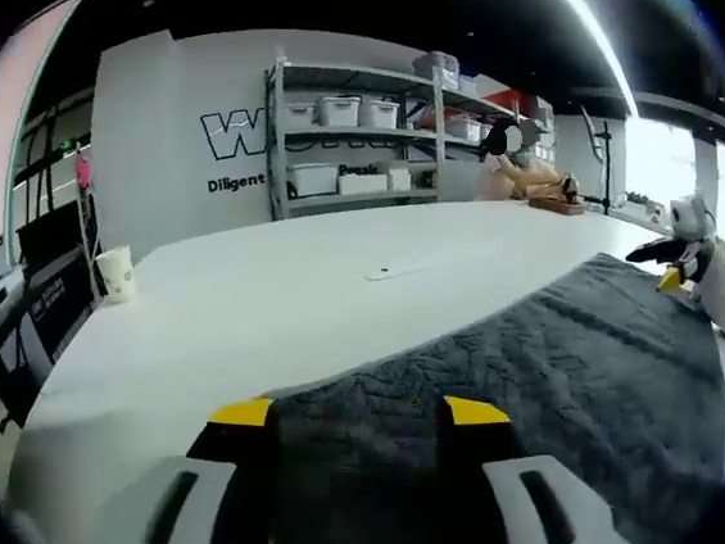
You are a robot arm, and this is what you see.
From the viewpoint of this photo, the raised herringbone weave at pixel column 556, row 374 is 6.3 inches away.
The distance from point column 276, row 187 to the raised herringbone weave at pixel column 556, row 374 is 97.4 inches.
Looking at point column 522, row 317 and the broad white counter at pixel column 286, row 295, the camera sits closer to point column 522, row 317.
In the real scene, the broad white counter at pixel column 286, row 295 and point column 263, row 240 are separated by 13.2 inches, point to point.
